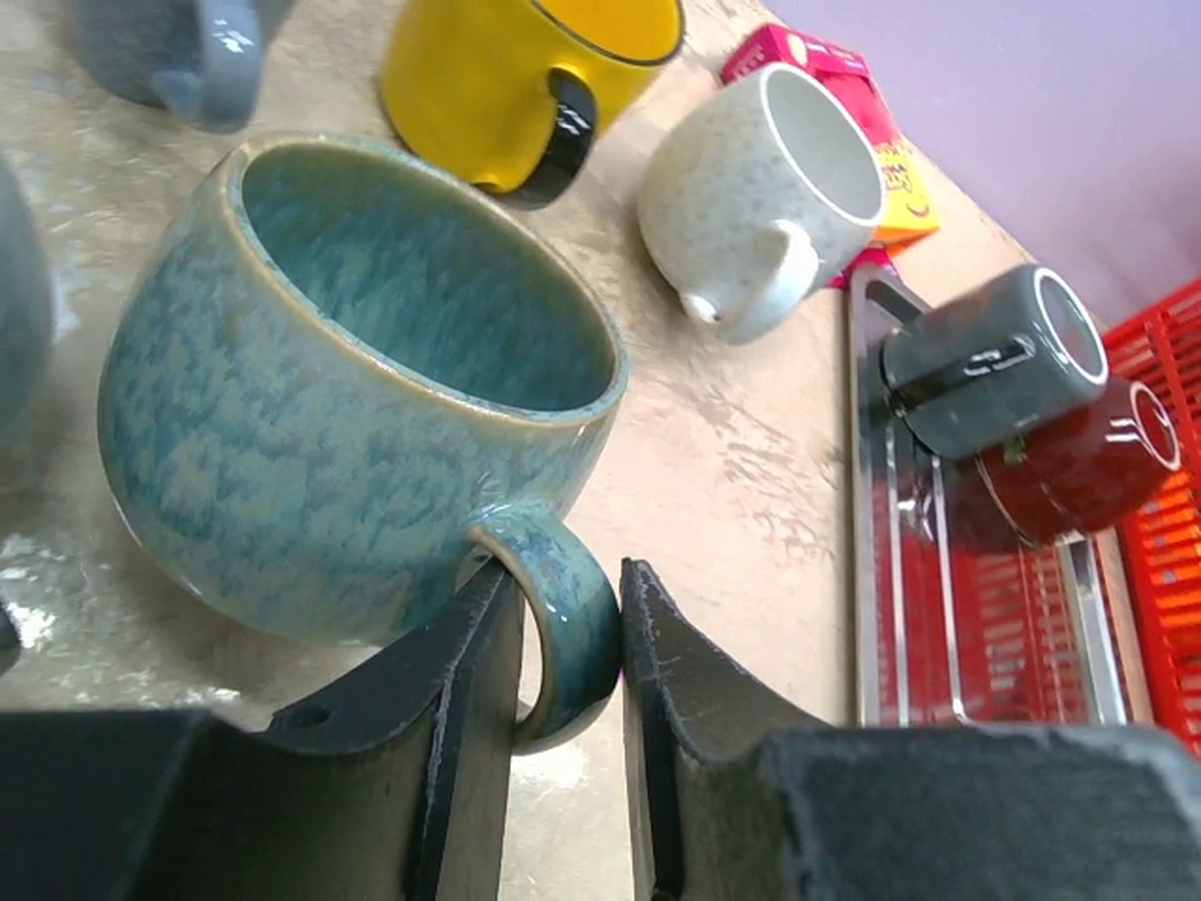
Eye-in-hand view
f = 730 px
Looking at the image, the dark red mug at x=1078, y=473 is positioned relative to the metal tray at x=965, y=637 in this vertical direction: up.
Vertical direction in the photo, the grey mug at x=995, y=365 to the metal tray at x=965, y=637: down.
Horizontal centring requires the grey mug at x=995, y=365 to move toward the left.
